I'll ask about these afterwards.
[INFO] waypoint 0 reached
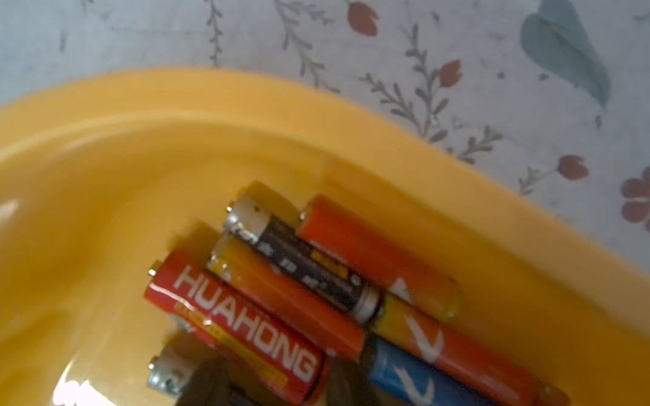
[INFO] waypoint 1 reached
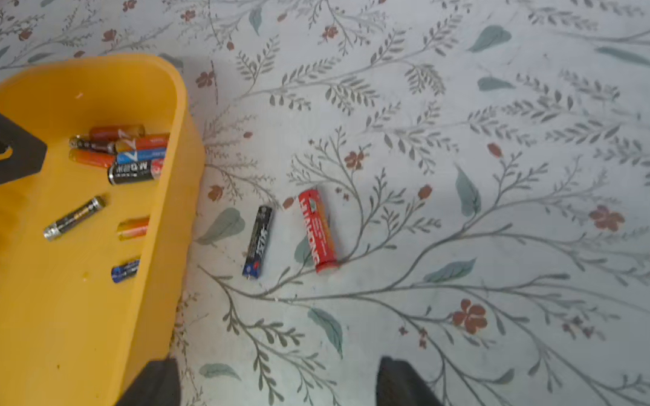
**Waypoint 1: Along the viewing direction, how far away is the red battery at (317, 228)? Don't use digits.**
two hundred forty-three millimetres

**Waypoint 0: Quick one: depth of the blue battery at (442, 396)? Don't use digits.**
one hundred seven millimetres

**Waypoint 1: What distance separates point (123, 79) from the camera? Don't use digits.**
two hundred fifty-nine millimetres

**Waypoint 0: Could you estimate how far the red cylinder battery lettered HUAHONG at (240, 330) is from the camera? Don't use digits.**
ninety-eight millimetres

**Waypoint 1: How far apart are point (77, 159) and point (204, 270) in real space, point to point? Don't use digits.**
one hundred thirty-eight millimetres

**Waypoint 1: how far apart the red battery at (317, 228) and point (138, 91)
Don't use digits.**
one hundred fifty-seven millimetres

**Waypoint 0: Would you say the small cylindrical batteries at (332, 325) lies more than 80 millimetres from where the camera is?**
yes

